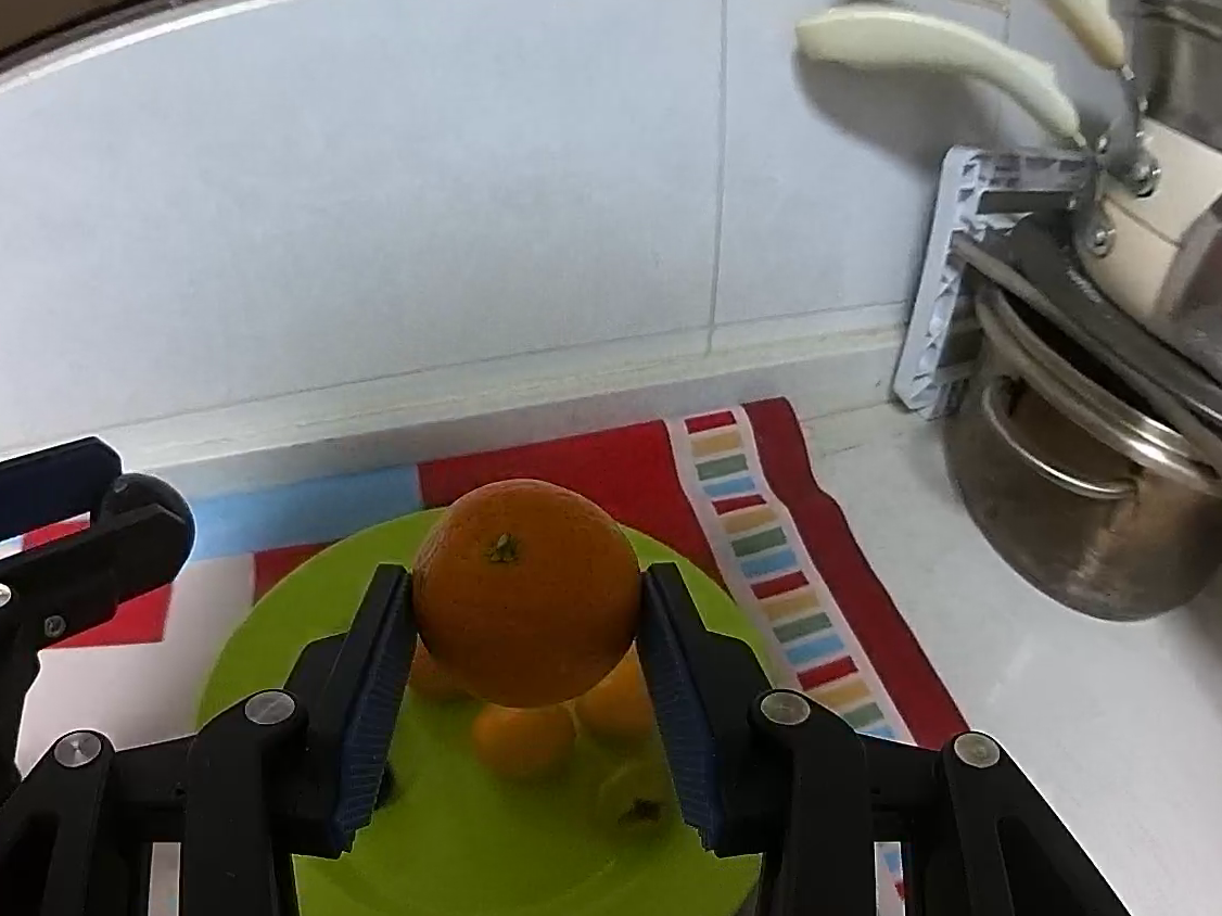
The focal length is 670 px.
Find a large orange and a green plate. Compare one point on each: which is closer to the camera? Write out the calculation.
Large orange: at (524, 577), depth ≈ 10.5 cm
Green plate: at (482, 906), depth ≈ 17.4 cm
Compare the depths: 10.5 < 17.4
Answer: large orange
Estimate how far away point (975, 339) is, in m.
0.319
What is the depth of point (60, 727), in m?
0.227
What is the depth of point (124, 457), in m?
0.310
